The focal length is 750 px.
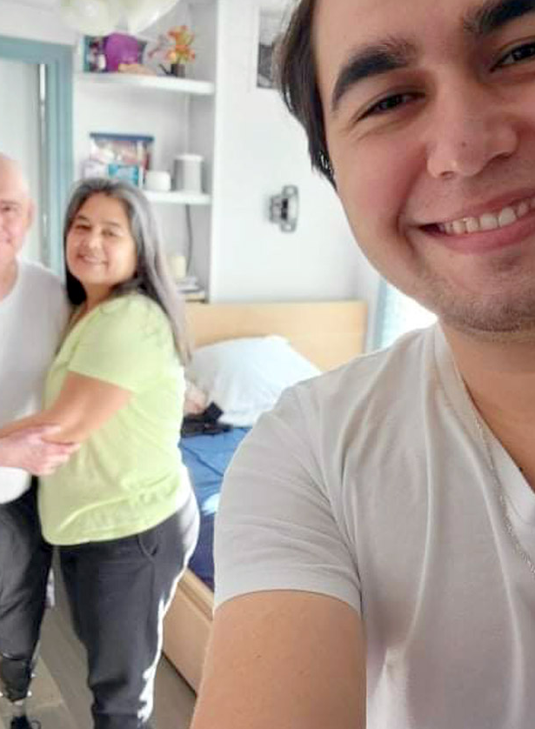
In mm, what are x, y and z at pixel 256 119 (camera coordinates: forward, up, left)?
(3820, 1210, 58)

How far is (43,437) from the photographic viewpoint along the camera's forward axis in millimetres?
1502

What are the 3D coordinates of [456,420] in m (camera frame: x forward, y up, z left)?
(0.80, -0.06, -0.20)

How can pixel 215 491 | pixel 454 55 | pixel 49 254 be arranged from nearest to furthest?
pixel 454 55 → pixel 215 491 → pixel 49 254

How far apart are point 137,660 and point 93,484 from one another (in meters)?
0.44

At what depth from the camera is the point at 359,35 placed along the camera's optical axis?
2.47 feet

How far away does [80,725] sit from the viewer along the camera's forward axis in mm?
2113

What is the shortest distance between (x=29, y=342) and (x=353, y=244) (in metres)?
2.91

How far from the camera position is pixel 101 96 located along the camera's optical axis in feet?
11.8

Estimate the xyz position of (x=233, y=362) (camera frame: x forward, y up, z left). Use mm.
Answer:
(3460, 8, 157)

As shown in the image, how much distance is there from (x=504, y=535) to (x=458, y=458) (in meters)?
0.09

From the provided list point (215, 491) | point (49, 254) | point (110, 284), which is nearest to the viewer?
point (110, 284)

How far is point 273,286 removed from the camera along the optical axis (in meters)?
4.08

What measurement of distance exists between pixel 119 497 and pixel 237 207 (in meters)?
2.52

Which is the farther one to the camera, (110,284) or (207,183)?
(207,183)

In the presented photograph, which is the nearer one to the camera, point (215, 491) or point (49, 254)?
point (215, 491)

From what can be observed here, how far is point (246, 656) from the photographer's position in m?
0.72

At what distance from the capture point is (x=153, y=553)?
1670 millimetres

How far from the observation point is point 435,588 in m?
0.73

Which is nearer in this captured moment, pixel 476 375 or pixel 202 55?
pixel 476 375

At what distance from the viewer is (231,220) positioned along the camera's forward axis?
153 inches

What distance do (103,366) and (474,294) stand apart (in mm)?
979

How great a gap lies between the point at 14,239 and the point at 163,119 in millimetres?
2384
